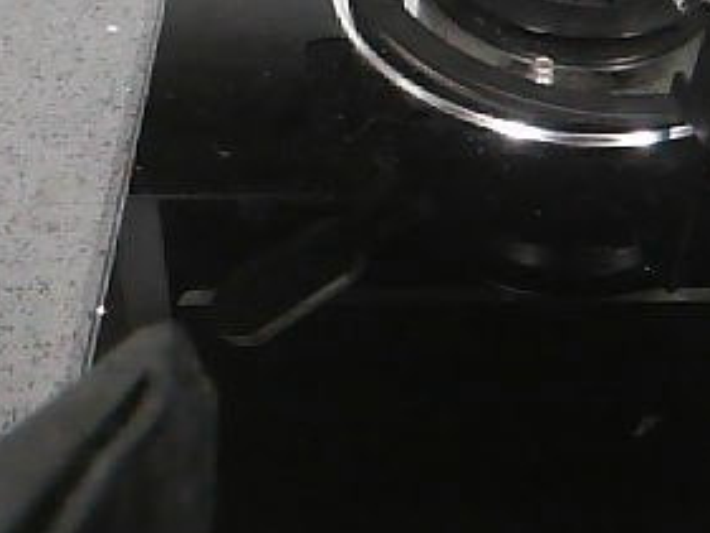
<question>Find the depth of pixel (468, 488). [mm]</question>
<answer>Roughly 315 mm</answer>
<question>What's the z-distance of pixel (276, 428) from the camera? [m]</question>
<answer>Roughly 0.327 m</answer>
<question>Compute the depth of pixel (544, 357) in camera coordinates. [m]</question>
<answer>Roughly 0.341 m</answer>
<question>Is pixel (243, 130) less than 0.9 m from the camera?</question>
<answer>Yes</answer>
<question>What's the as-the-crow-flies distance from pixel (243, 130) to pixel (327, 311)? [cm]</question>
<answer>Roughly 8.0 cm</answer>
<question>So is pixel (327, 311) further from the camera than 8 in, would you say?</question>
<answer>Yes</answer>
